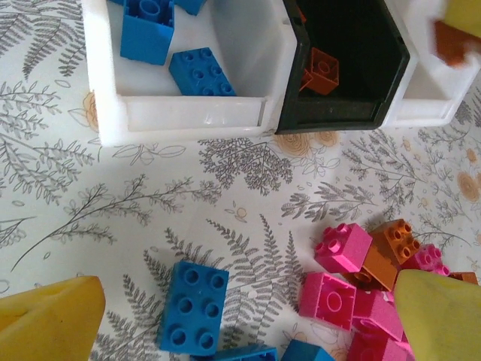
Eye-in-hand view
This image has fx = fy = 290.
(1) how far the small blue plastic lego brick at 189,327 from gripper fingers
Measure in millimeters. Write numbers in words.
Solution: Eighty-nine millimetres
(2) Along the tool's pointing axis, how far past the tip is the bright pink brick at 341,252? Measure in millimeters. Write numbers in words.
Solution: Ninety-eight millimetres
(3) Checking alignment with the bright pink brick at 341,252: does the arm go left or right?
Solution: Right
(4) For this image, determine the depth of the blue block at 147,28. Measure in millimeters. Write numbers in words.
Solution: One hundred ninety-one millimetres
